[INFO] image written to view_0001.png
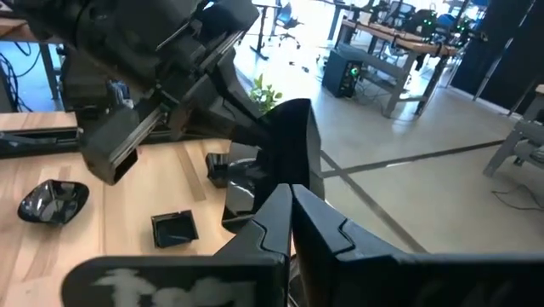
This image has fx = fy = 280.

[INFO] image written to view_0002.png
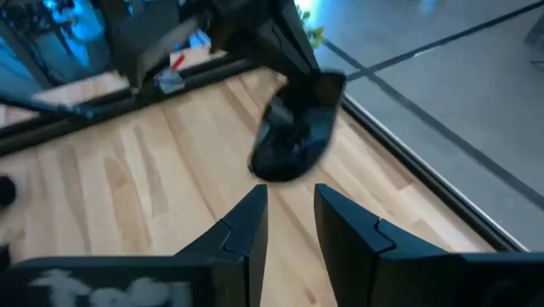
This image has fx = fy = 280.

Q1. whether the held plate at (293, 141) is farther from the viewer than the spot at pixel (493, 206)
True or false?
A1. False.

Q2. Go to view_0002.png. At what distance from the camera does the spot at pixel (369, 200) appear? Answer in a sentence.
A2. The spot at pixel (369, 200) sits about 0.47 m away.

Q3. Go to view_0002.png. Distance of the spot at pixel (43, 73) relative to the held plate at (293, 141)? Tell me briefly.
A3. Just about 1.70 m.

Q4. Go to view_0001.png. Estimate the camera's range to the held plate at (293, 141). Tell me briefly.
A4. Depth: 0.21 m.

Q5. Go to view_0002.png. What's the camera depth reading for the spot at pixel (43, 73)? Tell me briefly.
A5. About 1.39 m.

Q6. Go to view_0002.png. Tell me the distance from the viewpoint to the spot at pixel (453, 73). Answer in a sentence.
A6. I'd estimate 2.10 m.

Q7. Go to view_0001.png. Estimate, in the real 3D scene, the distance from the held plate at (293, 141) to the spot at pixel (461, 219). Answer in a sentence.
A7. I'd say 2.21 m.

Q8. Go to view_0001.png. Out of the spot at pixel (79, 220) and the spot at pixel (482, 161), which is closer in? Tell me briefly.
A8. The spot at pixel (79, 220), it seems.

